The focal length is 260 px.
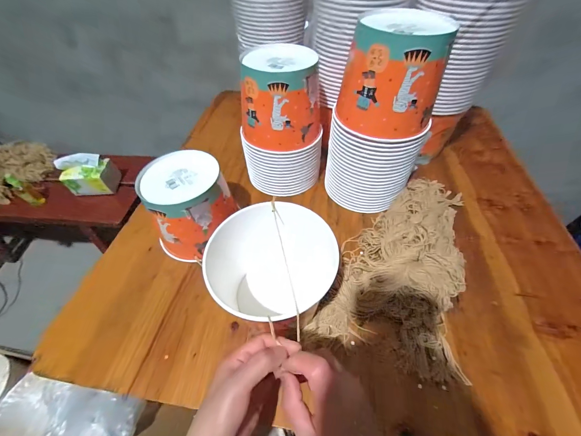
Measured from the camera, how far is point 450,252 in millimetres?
401

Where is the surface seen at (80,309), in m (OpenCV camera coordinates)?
(-0.337, 0.148, 0.413)

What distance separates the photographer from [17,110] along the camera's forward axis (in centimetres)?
97.0

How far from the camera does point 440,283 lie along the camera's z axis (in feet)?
1.215

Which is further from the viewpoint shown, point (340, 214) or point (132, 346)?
point (340, 214)

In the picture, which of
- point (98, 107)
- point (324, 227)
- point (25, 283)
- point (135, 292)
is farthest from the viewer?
point (25, 283)

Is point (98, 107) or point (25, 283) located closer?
point (98, 107)

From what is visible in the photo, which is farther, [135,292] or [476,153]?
[476,153]

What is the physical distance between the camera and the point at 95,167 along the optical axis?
832 millimetres

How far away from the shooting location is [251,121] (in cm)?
45.9

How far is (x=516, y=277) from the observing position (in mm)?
434

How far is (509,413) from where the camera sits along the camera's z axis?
1.038ft

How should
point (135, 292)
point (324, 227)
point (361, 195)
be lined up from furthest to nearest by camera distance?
point (361, 195), point (135, 292), point (324, 227)

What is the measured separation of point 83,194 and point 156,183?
2.197 feet

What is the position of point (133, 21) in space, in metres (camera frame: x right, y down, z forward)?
(-0.505, -0.631, 0.826)

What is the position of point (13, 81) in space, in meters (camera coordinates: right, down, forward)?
(-0.961, -0.473, 0.892)

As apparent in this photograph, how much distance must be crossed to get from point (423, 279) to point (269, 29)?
60.9 centimetres

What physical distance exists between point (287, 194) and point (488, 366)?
427 mm

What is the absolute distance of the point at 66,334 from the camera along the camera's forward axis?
0.392 m

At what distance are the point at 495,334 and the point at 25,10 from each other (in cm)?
146.8

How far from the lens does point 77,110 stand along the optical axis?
3.383 feet

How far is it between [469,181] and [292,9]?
54.1 centimetres

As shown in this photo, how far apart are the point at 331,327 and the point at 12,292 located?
1585 millimetres
